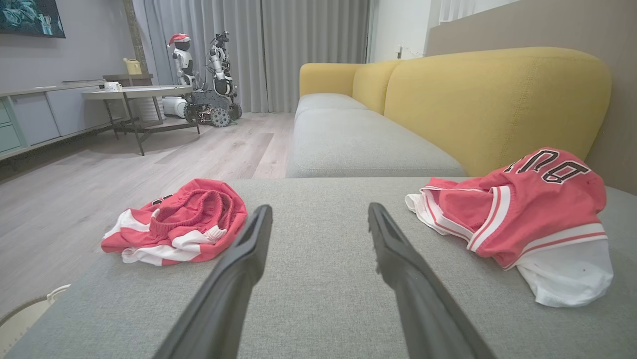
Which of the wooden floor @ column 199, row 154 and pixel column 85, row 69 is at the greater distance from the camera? Farther: pixel column 85, row 69
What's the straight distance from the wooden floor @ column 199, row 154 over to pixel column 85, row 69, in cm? The distance is about 164.1 cm.
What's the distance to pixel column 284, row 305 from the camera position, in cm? It's about 25.4 cm away.
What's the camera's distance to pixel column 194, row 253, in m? It's roughly 0.300 m from the lens.
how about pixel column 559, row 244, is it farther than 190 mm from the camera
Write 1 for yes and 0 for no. 1
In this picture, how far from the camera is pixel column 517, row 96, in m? About 0.636 m.
